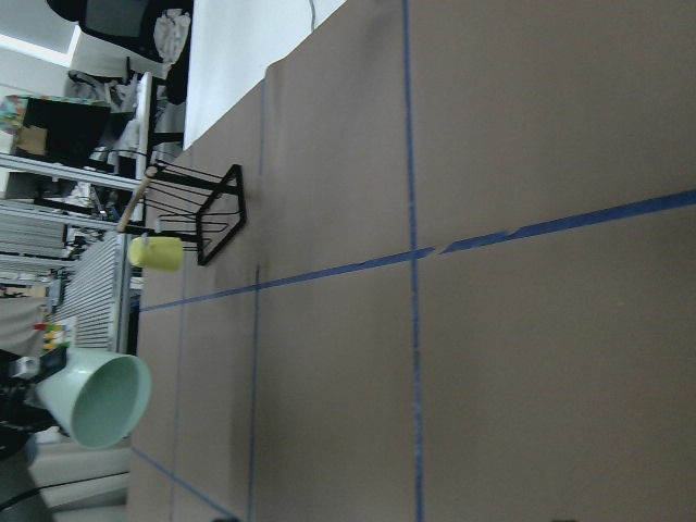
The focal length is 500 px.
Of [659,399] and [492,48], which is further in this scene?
[492,48]

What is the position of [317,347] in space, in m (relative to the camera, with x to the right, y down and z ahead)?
(-0.046, 0.124, 0.709)

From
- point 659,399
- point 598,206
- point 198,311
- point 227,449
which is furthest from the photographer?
point 198,311

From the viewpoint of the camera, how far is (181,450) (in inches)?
43.91

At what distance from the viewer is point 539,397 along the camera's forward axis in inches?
16.66

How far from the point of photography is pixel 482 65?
0.514 m

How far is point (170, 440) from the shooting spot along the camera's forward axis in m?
1.185

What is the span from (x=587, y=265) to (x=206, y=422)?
844 millimetres

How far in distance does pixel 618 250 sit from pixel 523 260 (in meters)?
0.083

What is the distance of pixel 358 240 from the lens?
2.150 ft

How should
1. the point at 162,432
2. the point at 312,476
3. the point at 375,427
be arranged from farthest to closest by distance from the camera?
the point at 162,432
the point at 312,476
the point at 375,427

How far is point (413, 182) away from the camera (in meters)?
0.580

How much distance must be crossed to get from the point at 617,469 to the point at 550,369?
8.5cm

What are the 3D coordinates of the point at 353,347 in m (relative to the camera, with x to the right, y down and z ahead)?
(0.006, 0.112, 0.641)

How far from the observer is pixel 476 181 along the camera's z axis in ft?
1.656

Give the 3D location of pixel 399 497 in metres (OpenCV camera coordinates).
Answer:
(0.054, 0.258, 0.545)

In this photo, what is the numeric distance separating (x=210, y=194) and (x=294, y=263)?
437 mm

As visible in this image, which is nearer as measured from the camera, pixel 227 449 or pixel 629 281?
pixel 629 281

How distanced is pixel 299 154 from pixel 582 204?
1.629 feet

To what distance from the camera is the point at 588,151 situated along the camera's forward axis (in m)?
0.411

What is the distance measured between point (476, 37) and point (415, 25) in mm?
109

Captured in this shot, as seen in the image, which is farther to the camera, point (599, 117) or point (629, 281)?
point (599, 117)

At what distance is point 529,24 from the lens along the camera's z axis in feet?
1.552
